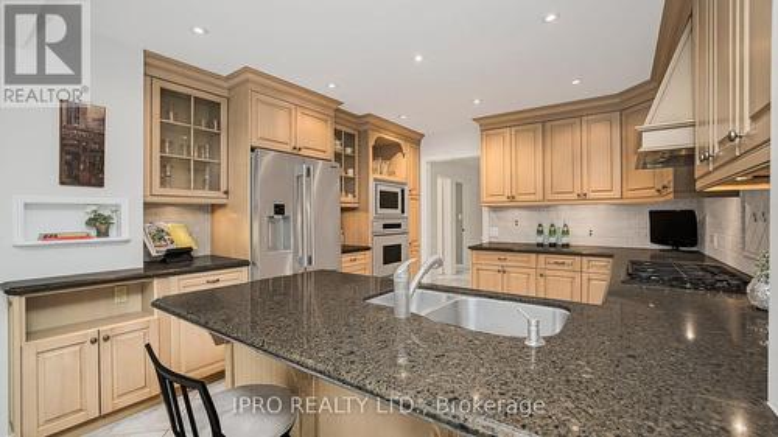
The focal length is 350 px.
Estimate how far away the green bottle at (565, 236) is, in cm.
388.2
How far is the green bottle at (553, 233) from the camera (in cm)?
390.0
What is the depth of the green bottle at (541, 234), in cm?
398.2
